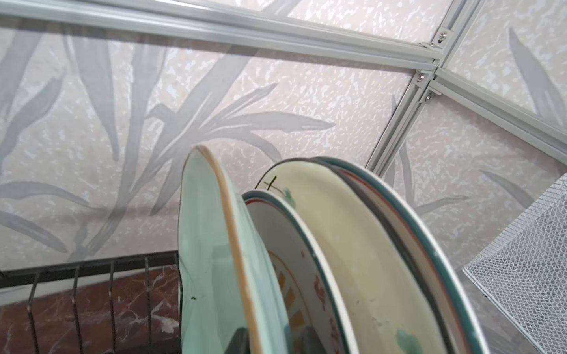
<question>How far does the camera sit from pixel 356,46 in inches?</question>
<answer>15.1 inches</answer>
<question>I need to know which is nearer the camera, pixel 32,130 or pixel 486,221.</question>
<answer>Pixel 32,130</answer>
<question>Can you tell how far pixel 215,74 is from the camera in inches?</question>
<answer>14.0 inches</answer>
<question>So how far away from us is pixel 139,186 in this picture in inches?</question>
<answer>15.8 inches</answer>
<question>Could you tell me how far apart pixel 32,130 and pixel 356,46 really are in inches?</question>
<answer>16.4 inches</answer>
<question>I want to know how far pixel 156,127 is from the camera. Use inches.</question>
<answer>14.2 inches</answer>
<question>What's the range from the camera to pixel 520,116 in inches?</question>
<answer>15.3 inches</answer>
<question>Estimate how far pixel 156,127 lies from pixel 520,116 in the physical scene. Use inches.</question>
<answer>20.0 inches</answer>
